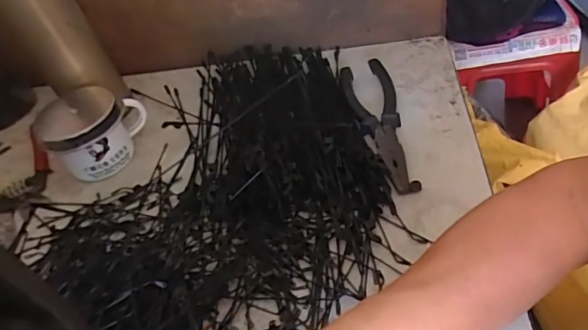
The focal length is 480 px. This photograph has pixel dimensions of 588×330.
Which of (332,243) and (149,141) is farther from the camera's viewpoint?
(149,141)

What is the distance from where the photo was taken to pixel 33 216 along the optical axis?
495 millimetres

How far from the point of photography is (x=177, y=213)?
17.63 inches

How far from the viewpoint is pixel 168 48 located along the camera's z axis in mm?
598

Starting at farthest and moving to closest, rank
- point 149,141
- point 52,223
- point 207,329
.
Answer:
point 149,141 > point 52,223 > point 207,329

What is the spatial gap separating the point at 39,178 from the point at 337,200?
309mm

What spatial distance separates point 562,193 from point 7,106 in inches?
23.94

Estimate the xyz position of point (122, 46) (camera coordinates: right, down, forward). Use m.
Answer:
(-0.198, -0.143, 0.599)

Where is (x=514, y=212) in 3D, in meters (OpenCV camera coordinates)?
(0.142, 0.031, 0.291)

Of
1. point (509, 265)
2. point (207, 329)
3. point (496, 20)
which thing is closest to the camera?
point (509, 265)

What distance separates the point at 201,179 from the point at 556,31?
0.809 metres

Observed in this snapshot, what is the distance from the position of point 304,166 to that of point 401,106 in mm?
130

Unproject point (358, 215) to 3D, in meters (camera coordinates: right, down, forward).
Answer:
(0.055, 0.042, 0.403)

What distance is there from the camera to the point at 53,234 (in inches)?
18.58

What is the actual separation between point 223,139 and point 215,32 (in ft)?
0.545

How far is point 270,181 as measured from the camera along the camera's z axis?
425 mm

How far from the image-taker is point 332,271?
37.2cm

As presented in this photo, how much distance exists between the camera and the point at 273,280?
38.1 cm

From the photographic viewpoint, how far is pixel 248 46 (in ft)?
1.934

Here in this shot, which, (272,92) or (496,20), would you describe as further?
(496,20)

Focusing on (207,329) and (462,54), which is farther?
(462,54)

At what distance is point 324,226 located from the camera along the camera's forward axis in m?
0.400

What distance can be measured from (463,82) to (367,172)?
0.689 metres
